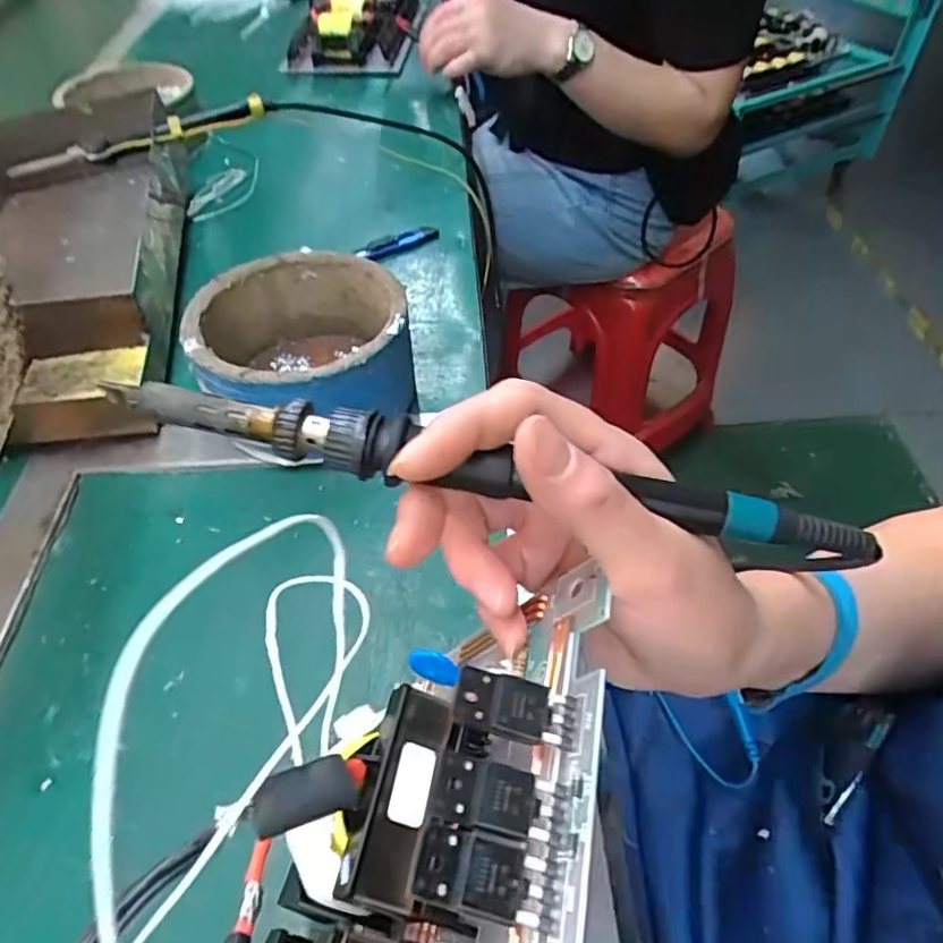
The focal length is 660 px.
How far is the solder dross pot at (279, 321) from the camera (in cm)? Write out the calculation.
Edge pixels: (179, 332), (411, 332)
Real size across the line of sight ≈ 13.6 cm
Size in pixels = 411 - 179 = 232 px
Depth = focal length × real size / size in pixels = 660 × 13.6 / 232 = 38.7 cm
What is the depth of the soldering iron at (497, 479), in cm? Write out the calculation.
Edge pixels: (104, 386), (881, 553)
Real size across the line of sight ≈ 23.9 cm
Size in pixels = √((881 - 104)² + (553 - 386)²) = 795 px
Depth = focal length × real size / size in pixels = 660 × 23.9 / 795 = 19.8 cm
